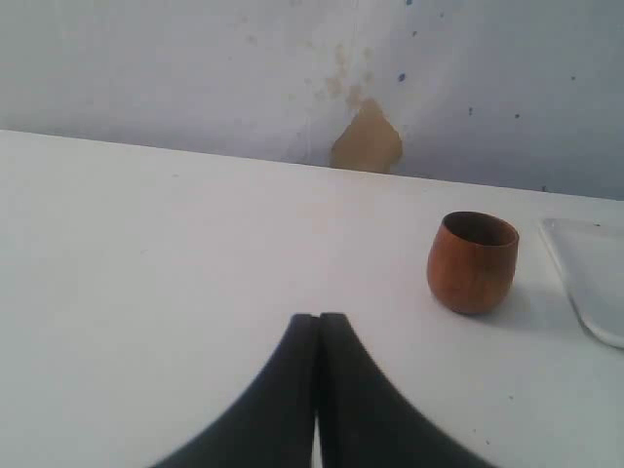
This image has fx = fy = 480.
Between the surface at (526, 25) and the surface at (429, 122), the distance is 17 cm.
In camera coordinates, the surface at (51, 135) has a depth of 79 cm.
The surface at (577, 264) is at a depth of 54 cm.
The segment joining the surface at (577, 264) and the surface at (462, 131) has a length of 26 cm.
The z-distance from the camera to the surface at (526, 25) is 63 cm.
